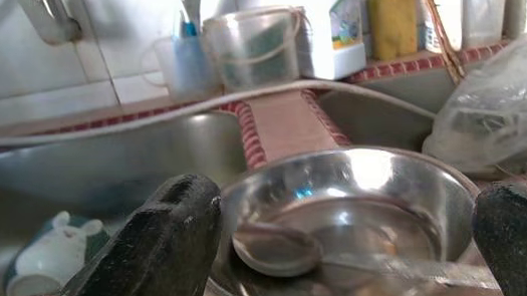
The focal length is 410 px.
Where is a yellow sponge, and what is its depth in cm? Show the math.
Pixel: (391, 10)
Edge pixels: (371, 27), (416, 22)
Size in pixels = sqrt((416 - 371)^2 + (27 - 22)^2) = 45 px
Real size ≈ 6.8 cm
Distance from the camera = focal length * real size / size in pixels = 410 * 6.8 / 45 = 62.0 cm
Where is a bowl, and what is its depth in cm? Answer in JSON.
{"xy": [371, 201], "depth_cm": 25.8}
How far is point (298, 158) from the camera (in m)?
0.271
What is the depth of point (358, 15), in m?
0.532
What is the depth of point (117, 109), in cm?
55.0
